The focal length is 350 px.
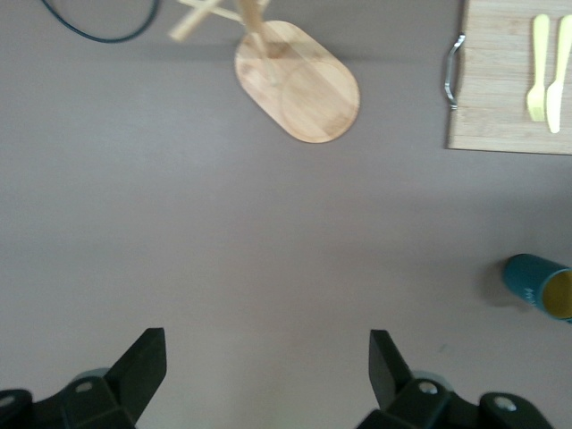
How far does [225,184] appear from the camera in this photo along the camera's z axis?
0.593 m

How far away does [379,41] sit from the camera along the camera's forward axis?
0.554 metres

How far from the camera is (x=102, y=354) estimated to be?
64.4cm

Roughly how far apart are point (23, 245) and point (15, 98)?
252mm

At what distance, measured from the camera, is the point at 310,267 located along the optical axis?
2.011ft

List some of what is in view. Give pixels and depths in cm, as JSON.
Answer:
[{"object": "cup", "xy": [529, 279], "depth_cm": 54.4}]

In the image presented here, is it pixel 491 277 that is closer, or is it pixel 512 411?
pixel 512 411

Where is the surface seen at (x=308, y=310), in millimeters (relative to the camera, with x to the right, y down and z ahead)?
(36, 166, 625)

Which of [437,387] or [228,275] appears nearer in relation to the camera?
[437,387]

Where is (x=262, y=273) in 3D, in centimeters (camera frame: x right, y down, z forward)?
(-4.7, 9.7, 61.6)

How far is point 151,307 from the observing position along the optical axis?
62.8 centimetres

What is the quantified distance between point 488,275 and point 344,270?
0.256 m

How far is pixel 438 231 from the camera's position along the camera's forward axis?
0.600 m

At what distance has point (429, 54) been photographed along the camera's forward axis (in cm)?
55.6

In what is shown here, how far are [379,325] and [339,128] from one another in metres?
0.357

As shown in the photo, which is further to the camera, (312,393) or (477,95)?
(312,393)

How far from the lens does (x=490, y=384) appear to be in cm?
64.3

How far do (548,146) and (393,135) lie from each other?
0.250m
